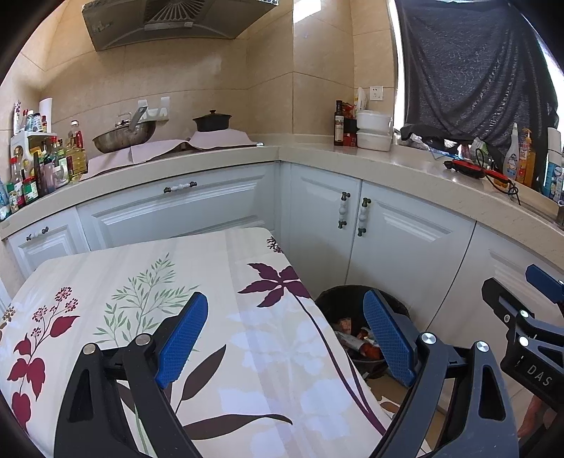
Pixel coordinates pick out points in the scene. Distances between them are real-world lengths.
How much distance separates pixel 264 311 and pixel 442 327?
1.687 feet

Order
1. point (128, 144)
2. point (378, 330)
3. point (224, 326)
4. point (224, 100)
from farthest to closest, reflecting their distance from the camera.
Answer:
point (224, 100) → point (128, 144) → point (224, 326) → point (378, 330)

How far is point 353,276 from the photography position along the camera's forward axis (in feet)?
2.32

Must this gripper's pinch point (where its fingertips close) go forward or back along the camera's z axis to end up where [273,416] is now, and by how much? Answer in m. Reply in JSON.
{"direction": "forward", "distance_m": 0.029}

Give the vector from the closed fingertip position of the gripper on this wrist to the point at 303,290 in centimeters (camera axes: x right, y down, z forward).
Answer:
(2.9, 5.1, 20.7)

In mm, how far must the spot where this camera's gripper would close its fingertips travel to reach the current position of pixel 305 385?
143

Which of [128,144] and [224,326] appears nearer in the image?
[224,326]

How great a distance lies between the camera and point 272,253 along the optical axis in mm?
437

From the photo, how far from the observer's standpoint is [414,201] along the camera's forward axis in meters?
0.46

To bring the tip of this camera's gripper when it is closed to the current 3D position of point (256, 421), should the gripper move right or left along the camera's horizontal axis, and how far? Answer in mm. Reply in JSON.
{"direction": "left", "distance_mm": 28}

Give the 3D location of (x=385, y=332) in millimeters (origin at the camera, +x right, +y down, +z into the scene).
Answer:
(46, 44, 84)

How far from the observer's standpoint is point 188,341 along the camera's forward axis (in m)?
0.09

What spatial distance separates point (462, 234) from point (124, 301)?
27.38 inches

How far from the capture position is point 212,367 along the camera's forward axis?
209mm

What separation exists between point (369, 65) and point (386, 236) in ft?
3.35

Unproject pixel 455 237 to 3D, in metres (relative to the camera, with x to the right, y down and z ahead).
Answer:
(0.397, 0.002, 0.389)

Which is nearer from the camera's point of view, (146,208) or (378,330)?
(378,330)

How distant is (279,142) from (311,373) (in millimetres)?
1020

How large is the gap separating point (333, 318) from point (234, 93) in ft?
4.30

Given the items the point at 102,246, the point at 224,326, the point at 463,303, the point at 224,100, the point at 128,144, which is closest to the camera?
the point at 224,326

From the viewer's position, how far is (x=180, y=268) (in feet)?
1.25

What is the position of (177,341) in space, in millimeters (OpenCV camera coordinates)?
(-45, 44, 75)

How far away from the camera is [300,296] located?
0.32 metres

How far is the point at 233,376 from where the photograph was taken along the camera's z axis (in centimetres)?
20.0

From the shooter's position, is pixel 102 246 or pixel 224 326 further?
pixel 102 246

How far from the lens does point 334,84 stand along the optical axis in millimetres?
914

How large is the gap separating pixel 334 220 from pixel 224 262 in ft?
1.42
